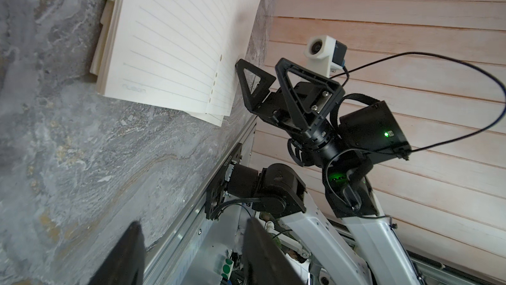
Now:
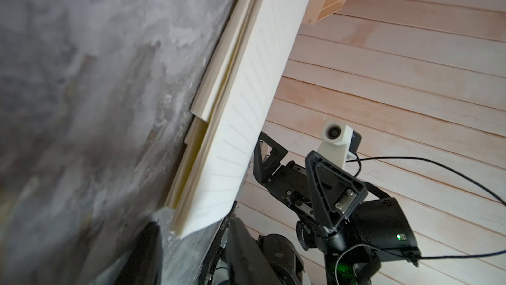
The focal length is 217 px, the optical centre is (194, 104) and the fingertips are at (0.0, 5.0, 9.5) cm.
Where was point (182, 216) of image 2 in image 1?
[102, 77]
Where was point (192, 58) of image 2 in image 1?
out of view
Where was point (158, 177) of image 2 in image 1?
[75, 45]
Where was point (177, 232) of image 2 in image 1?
[103, 91]
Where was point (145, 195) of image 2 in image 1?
[63, 56]
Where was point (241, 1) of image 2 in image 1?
out of view
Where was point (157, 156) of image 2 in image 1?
[65, 22]
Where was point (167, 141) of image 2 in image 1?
[74, 12]
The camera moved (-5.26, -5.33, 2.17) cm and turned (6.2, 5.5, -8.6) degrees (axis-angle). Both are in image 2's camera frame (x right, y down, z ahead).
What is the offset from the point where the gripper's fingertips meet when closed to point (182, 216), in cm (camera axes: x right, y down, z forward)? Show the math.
Match in image 1: (102, 77)
Lens distortion: small
Corrected for the turn = (102, 77) rotated by (-6.2, -5.5, 8.6) degrees = (81, 84)
Disparity in y = 84 − 216 = -132 px
Pixels from centre = 84 − 104 = -20 px
Depth = (focal length × move down − pixels from centre × move ahead) / disparity = (217 × (-5.33) − (-20) × 2.17) / (-132) = (-1156.61 − (-43.4)) / (-132) = -1113.21 / (-132) = 8.4 cm
Right of the camera ≈ -0.5 cm
Down from the camera ≈ 4.1 cm
From the fingertips = (right, down, depth) − fingertips = (-0.5, 4.1, 8.4) − (0.0, 5.0, 9.5) = (-0.5, -0.9, -1.1) cm
If I closed now, would that point be between the fingertips? maybe
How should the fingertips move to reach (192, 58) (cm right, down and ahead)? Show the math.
Match in image 1: out of view, so can't triangulate
Depth by eye ≈ 8.1 cm
Right of the camera = (x − centre x) × depth / focal length = (192 − 194) × 8.1 / 217 = -0.1 cm
Down from the camera = (y − centre y) × depth / focal length = (58 − 104) × 8.1 / 217 = -1.7 cm
From the fingertips = (right, down, depth) − fingertips = (-0.1, -1.7, 8.1) − (0.0, 5.0, 9.5) = (-0.1, -6.7, -1.4) cm
If I closed now, would that point be between the fingertips? no
